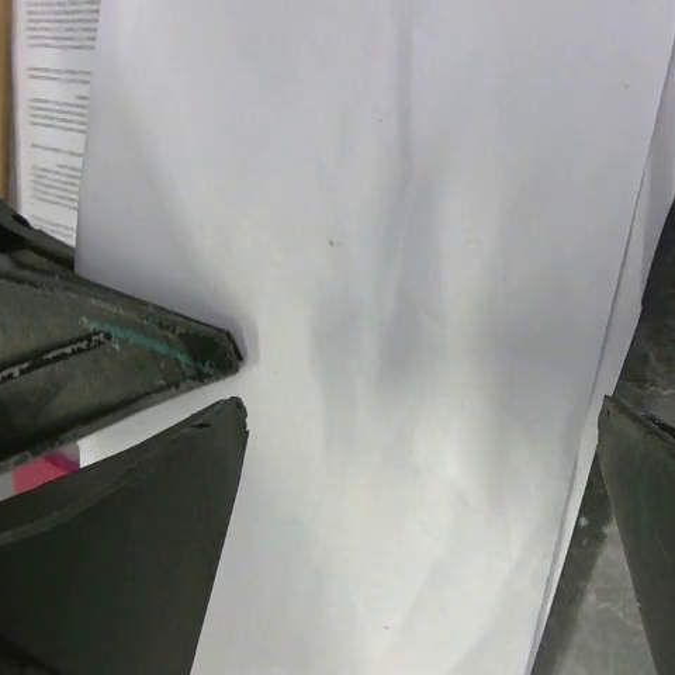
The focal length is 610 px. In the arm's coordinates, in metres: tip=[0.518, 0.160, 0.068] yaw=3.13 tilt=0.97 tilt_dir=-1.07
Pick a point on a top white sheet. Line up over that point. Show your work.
Top white sheet: pixel (363, 162)
Going straight down, the gripper lands at: (481, 392)
Error right in the picture ≈ -0.035 m
Error up in the picture ≈ 0.068 m
Picture right, in the arm's axes = (cos(yaw), sin(yaw)) = (cos(3.13), sin(3.13)) = (-1.000, 0.012)
Picture up, in the arm's axes = (-sin(yaw), cos(yaw)) = (-0.012, -1.000)
Move = error right * picture right + error up * picture up = -0.035 * (-1.000, 0.012) + 0.068 * (-0.012, -1.000) = (0.034, -0.068) m
Goal = tip + move = (0.518, 0.160) + (0.034, -0.068) = (0.552, 0.092) m
Distance to move = sqrt(0.034^2 + (-0.068)^2) = 0.076 m
Lined up to begin with (within 0.02 m)? 0.076 >= 0.02, so no
